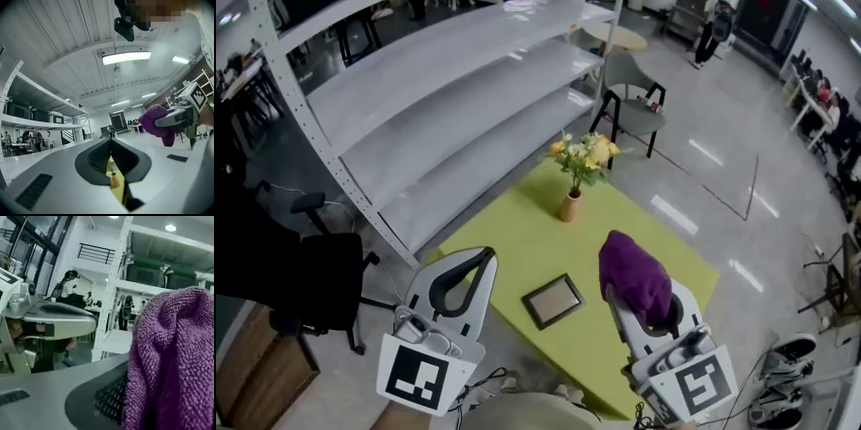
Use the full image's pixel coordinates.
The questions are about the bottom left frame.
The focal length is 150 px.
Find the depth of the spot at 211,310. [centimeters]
Maybe 6.4 cm.

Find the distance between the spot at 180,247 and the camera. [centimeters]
It's about 97.6 cm away.

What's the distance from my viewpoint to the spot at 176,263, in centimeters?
About 139.0 cm.

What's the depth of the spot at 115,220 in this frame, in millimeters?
I'd say 5692 mm.

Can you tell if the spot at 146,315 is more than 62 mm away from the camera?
yes

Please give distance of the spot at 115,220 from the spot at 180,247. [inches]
About 240.4 in, straight-line.

